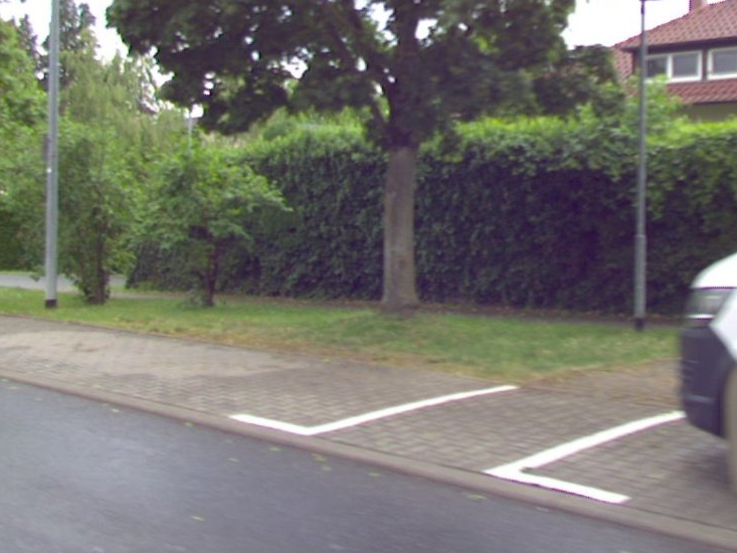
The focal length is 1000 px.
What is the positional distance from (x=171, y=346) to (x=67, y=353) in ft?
3.43

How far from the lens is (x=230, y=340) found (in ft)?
37.5

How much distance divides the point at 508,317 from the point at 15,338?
6.84 meters

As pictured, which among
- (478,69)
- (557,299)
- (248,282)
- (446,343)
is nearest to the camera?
(478,69)

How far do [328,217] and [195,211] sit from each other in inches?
137

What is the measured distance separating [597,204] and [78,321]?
24.2ft

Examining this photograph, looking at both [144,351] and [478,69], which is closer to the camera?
[478,69]

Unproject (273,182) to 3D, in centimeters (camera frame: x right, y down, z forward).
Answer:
(-146, -145, 1590)

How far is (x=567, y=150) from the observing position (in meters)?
14.5

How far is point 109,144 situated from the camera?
1594cm

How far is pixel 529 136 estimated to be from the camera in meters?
15.2

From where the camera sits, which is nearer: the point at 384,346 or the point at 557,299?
the point at 384,346

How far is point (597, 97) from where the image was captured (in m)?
11.0

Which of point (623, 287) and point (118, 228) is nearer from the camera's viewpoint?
point (623, 287)

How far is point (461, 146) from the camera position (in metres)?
15.9

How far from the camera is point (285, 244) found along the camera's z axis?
19328 millimetres

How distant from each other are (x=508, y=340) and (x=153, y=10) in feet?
16.8

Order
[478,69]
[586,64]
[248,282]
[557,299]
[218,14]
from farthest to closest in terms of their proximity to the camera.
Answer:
1. [248,282]
2. [557,299]
3. [586,64]
4. [218,14]
5. [478,69]

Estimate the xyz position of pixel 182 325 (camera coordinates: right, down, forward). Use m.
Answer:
(-2.29, 0.58, 12.74)

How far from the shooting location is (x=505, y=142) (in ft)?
49.5

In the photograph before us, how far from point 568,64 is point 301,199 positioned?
8.45 metres

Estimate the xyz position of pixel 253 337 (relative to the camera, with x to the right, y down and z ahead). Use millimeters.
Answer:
(-1263, 659, 11484)

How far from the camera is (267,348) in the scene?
35.2ft
